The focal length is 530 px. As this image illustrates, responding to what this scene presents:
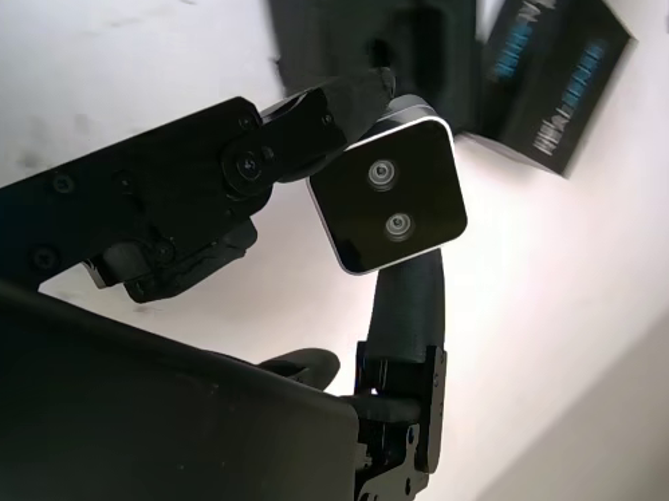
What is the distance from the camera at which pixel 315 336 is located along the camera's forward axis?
12.84 inches

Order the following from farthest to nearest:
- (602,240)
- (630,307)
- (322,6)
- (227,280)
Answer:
(630,307), (602,240), (227,280), (322,6)

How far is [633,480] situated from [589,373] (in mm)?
216

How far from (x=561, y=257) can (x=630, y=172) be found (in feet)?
0.376

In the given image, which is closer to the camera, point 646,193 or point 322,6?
point 322,6

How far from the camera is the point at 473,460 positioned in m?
0.627

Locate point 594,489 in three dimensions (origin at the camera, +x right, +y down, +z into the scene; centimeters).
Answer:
(39.5, 36.4, 79.5)

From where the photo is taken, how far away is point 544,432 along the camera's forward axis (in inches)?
29.92

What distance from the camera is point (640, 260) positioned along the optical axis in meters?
0.676

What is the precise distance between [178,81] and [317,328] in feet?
0.565

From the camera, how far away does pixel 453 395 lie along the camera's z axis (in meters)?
0.506

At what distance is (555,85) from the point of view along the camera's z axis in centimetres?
30.4

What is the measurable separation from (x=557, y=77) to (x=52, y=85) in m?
0.256

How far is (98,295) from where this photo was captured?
22.0cm

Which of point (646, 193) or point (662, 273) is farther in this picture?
point (662, 273)

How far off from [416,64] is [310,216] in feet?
0.303

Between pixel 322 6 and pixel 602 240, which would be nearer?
pixel 322 6

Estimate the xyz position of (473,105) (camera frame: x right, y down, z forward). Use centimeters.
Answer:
(6.8, -7.1, 26.2)

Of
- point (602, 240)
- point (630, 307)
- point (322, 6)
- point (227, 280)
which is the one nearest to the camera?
point (322, 6)

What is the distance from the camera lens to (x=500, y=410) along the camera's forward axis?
0.602 meters

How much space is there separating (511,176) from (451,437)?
11.69 inches

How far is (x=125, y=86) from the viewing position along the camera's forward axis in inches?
7.59

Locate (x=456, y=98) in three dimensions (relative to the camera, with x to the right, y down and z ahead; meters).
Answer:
(0.057, -0.071, 0.251)
